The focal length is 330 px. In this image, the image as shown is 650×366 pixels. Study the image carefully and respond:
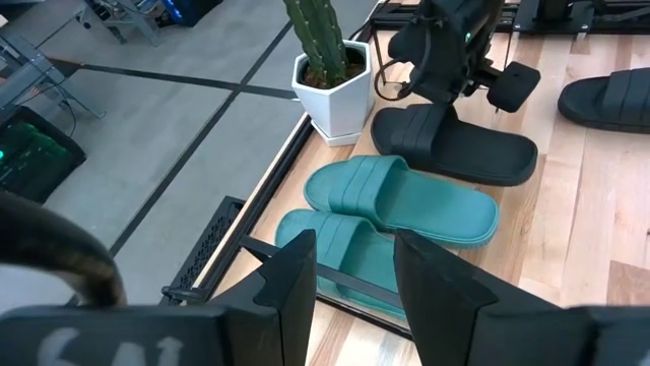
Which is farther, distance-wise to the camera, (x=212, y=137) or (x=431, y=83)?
(x=212, y=137)

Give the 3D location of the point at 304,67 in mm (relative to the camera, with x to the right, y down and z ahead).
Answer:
(-40, -204, 565)

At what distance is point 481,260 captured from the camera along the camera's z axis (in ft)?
1.446

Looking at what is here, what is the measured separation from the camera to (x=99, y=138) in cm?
238.2

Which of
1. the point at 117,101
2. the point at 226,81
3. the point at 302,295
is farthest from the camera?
the point at 117,101

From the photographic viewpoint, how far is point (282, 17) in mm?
2661

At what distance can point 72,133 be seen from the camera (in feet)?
8.085

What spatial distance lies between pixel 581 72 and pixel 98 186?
7.983ft

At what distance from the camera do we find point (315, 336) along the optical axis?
0.443 m

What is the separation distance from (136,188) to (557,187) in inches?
82.63

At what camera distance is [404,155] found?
46.7 centimetres

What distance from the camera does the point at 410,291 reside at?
3.54 inches

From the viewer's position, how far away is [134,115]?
7.979 ft

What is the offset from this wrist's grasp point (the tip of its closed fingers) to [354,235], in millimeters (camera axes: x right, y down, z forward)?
(23, 40, 284)

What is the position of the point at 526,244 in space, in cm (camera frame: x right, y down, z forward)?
(26.6, 7.8, 43.6)

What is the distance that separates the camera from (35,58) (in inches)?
84.06

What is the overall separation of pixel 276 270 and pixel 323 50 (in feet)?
1.569

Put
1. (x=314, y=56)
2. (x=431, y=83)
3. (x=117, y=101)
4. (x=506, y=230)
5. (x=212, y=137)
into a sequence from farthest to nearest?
(x=117, y=101)
(x=212, y=137)
(x=314, y=56)
(x=506, y=230)
(x=431, y=83)

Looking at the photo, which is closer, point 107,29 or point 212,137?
point 212,137

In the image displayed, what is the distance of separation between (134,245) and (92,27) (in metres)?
3.298

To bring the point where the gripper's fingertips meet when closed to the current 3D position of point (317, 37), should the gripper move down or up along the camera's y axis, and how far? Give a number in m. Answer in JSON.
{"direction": "up", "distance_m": 0.237}

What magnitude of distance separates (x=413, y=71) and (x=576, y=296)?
32.9 centimetres

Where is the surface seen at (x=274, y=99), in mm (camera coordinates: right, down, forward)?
(-334, -553, 2092)

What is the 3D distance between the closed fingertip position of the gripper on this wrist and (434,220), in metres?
0.332

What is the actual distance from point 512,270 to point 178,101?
8.109ft

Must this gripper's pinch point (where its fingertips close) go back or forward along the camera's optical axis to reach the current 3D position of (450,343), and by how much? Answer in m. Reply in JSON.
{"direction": "back", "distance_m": 0.041}

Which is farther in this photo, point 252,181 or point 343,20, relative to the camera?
point 343,20
